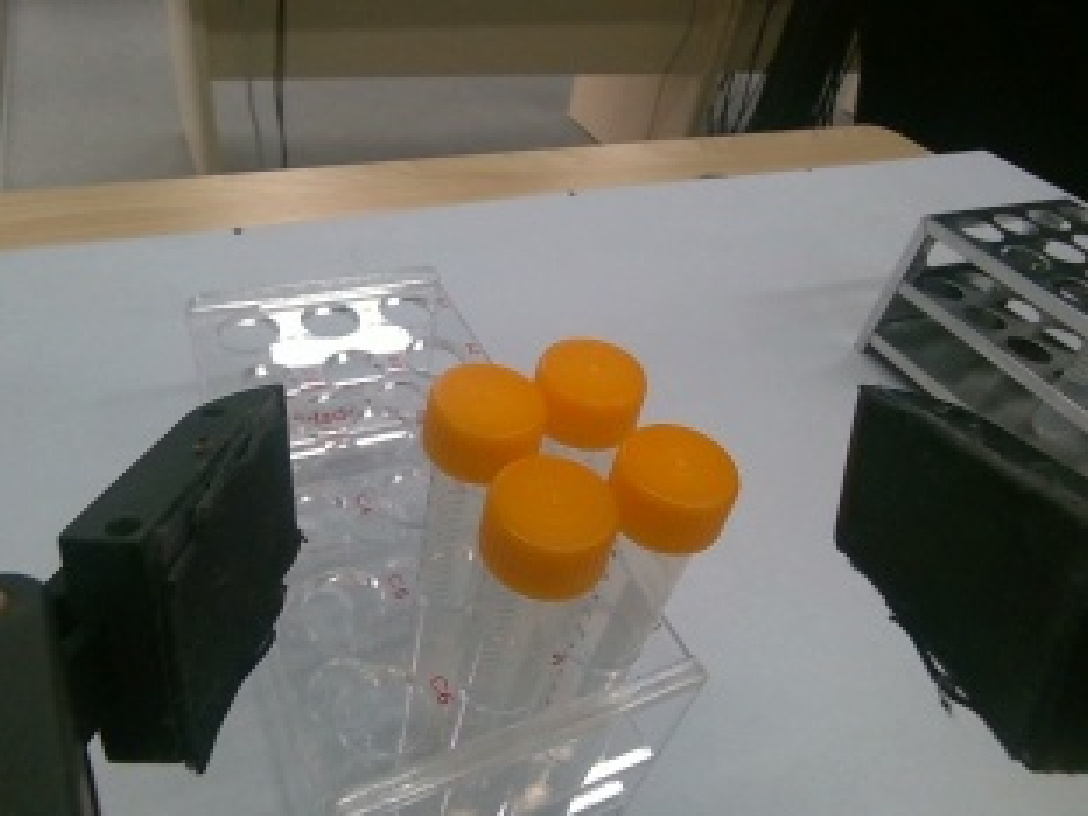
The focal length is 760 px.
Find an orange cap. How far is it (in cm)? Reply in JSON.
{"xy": [547, 523], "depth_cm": 11.3}
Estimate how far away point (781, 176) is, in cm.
52.4
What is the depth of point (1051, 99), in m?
1.113
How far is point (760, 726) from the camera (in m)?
0.224
